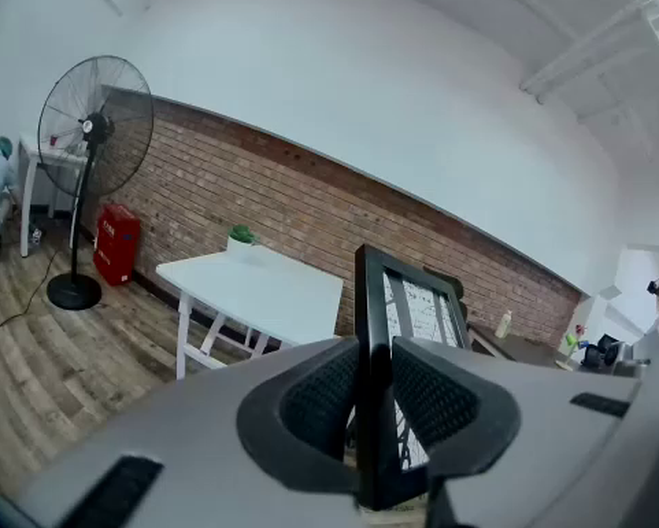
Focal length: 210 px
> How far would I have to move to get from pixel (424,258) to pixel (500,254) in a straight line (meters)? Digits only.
0.67
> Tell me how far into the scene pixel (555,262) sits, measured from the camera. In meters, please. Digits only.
1.08
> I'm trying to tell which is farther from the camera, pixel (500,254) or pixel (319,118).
pixel (500,254)
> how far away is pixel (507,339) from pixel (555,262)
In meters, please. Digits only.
0.77
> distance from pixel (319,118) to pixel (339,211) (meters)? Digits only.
0.59
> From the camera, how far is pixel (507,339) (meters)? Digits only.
1.19
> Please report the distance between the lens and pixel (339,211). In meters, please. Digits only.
1.29
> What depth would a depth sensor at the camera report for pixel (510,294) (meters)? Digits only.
1.31
